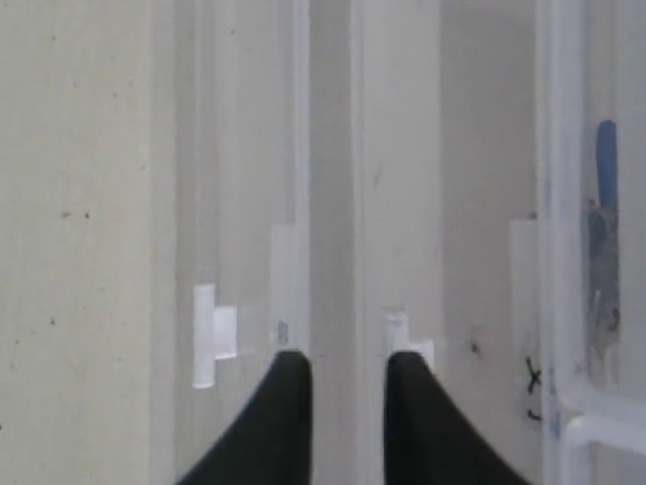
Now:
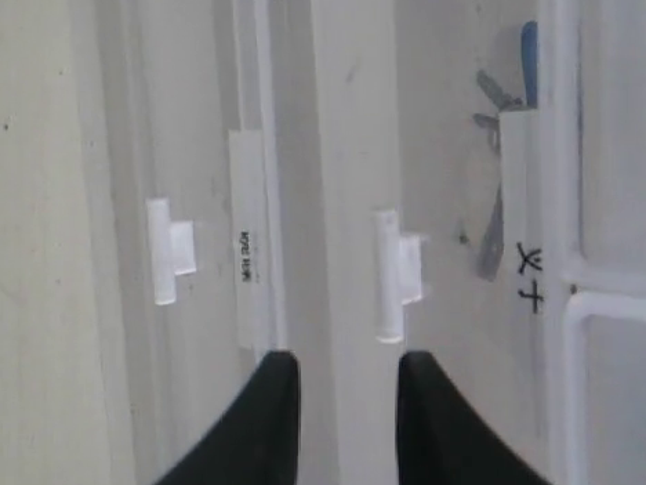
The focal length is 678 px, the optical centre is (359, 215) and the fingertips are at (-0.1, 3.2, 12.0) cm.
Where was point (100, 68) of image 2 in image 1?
[176, 163]
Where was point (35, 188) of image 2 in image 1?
[106, 272]
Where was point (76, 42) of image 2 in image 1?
[157, 140]
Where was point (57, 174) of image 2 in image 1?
[127, 260]
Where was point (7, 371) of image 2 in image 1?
[63, 441]
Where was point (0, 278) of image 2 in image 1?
[66, 353]
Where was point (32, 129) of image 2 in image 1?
[111, 218]
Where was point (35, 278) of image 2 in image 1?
[97, 355]
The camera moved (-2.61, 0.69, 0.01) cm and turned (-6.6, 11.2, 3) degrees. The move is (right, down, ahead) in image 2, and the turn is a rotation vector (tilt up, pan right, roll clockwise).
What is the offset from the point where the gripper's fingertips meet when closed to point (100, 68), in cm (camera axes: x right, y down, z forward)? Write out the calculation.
Same point in image 1: (176, 163)
Lens distortion: small
Without the rotation = (176, 163) rotated by (6.6, -11.2, -3) degrees = (15, 90)
Parallax in x = 15 - 100 = -85 px
Pixels from centre = 15 - 359 = -344 px
Depth = (focal length * move right - pixels from centre * move ahead) / parallax = (678 * (-2.61) - (-344) * 0.01) / (-85) = (-1769.58 - (-3.44)) / (-85) = -1766.14 / (-85) = 20.8 cm
Right of the camera = (x - centre x) * depth / focal length = (100 - 359) * 20.8 / 678 = -7.9 cm
Down from the camera = (y - centre y) * depth / focal length = (68 - 215) * 20.8 / 678 = -4.5 cm
From the fingertips = (right, down, depth) - fingertips = (-7.9, -4.5, 20.8) - (-0.1, 3.2, 12.0) = (-7.8, -7.7, 8.8) cm
Between the fingers? no
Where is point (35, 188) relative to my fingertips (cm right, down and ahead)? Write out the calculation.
Same point in image 1: (106, 272)
Lens distortion: small
Without the rotation = (106, 272) rotated by (6.6, -11.2, -3) degrees = (-56, 213)
Parallax in x = -56 - 35 = -91 px
Pixels from centre = -56 - 359 = -415 px
Depth = (focal length * move right - pixels from centre * move ahead) / parallax = (678 * (-2.61) - (-415) * 0.01) / (-91) = (-1769.58 - (-4.15)) / (-91) = -1765.43 / (-91) = 19.4 cm
Right of the camera = (x - centre x) * depth / focal length = (35 - 359) * 19.4 / 678 = -9.3 cm
Down from the camera = (y - centre y) * depth / focal length = (188 - 215) * 19.4 / 678 = -0.8 cm
From the fingertips = (right, down, depth) - fingertips = (-9.3, -0.8, 19.4) - (-0.1, 3.2, 12.0) = (-9.2, -4.0, 7.4) cm
Between the fingers? no
